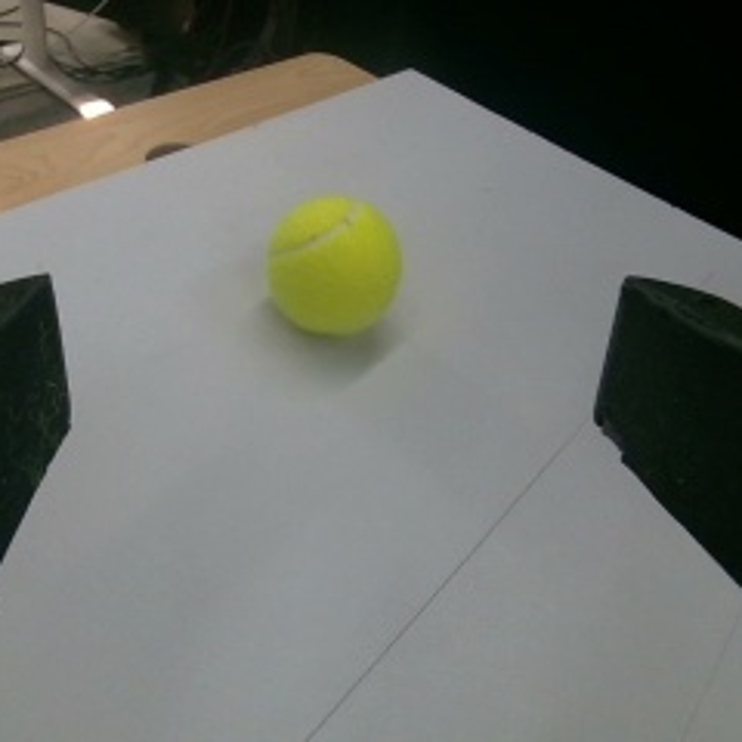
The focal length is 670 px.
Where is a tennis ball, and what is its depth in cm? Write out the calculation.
Location: (332, 245)
Endpoints: (333, 196), (333, 335)
Span in pixels = 335 - 196 = 139 px
Physical span: about 6.4 cm
Distance from the camera = focal length * physical span / span in pixels = 670 * 6.4 / 139 = 30.8 cm
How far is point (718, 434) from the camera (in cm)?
7.8
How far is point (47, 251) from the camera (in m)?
0.35
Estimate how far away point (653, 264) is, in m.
0.44
